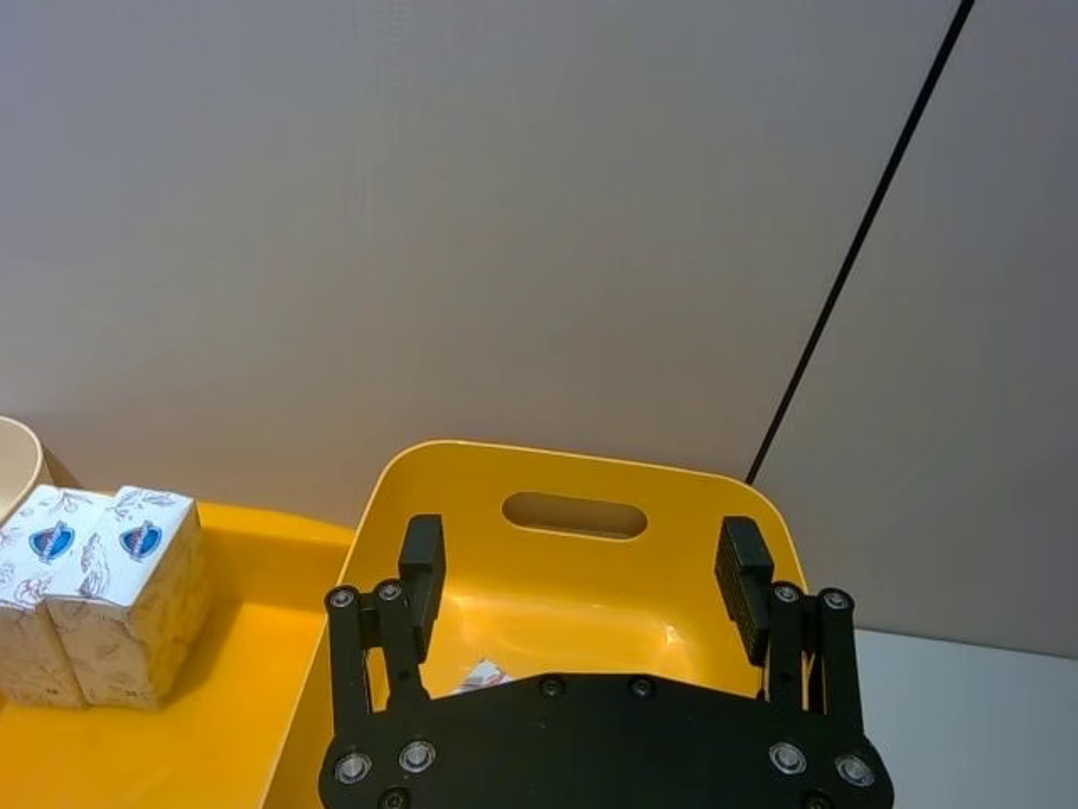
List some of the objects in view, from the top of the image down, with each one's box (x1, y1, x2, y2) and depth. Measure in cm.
beige cup: [0, 416, 52, 524]; 37.5 cm
yellow tray: [264, 442, 805, 809]; 39.0 cm
white patterned box: [0, 485, 111, 708]; 28.5 cm
white patterned box: [45, 487, 211, 708]; 27.5 cm
yellow tray: [0, 504, 352, 809]; 32.8 cm

